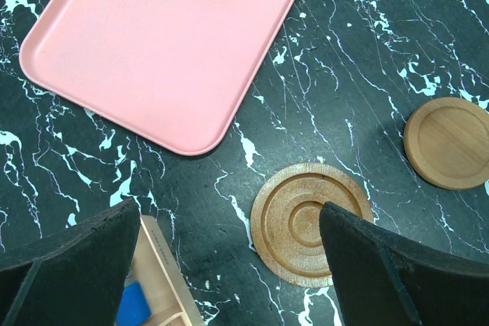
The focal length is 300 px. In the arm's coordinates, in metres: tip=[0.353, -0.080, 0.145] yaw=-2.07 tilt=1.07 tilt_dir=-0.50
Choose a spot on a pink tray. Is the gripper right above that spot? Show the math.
Pink tray: pixel (153, 62)
Spot straight below the gripper: (229, 217)
Gap right in the image ≈ -0.078 m
Gap up in the image ≈ 0.151 m
Image right, in the arm's axes = (cos(yaw), sin(yaw)) = (cos(-2.07), sin(-2.07)) = (-0.479, -0.878)
Image up, in the arm's axes = (-sin(yaw), cos(yaw)) = (0.878, -0.479)
Move = gap right × image right + gap up × image up = -0.078 × (-0.479, -0.878) + 0.151 × (0.878, -0.479) = (0.170, -0.004) m
Target = tip + move = (0.353, -0.080) + (0.170, -0.004) = (0.523, -0.084) m
Length of the move = √(0.170² + (-0.004)²) = 0.170 m
Lined up (within 0.02 m)? 0.170 ≥ 0.02, so no
